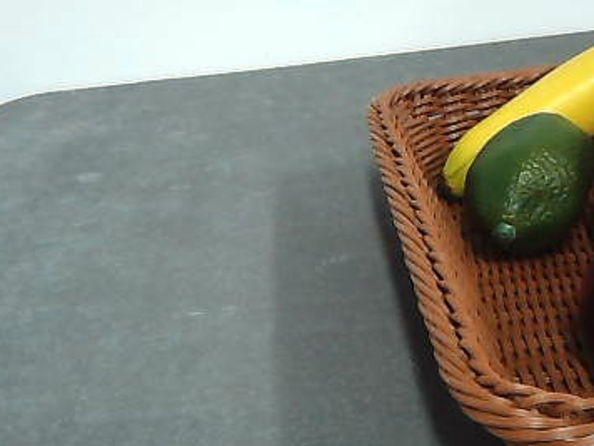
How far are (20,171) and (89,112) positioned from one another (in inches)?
4.90

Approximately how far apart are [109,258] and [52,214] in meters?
0.081

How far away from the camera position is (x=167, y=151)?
0.571 m

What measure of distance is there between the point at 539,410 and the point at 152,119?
0.493 metres

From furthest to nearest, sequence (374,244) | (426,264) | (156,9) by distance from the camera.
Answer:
(156,9), (374,244), (426,264)

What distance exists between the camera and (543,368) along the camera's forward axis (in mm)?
298

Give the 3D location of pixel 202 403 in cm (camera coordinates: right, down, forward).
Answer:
(-4.0, 7.6, 31.2)

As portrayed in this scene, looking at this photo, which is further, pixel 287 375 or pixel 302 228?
pixel 302 228

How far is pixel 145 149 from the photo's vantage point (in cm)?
58.0

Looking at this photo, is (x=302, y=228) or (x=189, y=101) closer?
(x=302, y=228)

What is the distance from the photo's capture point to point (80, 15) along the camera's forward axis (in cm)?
69.1

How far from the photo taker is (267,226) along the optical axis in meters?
0.446

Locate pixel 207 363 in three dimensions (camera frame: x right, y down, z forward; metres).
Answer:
(-0.040, 0.063, 0.335)

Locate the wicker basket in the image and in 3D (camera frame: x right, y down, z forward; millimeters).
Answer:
(458, 308), at (54, 29, 253)

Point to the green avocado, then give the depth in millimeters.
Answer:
[528, 177], 343 millimeters

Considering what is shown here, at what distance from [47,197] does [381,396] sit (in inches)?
12.02

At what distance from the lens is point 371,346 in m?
0.335

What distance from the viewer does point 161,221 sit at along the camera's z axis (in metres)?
0.466

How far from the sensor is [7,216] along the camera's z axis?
1.618ft
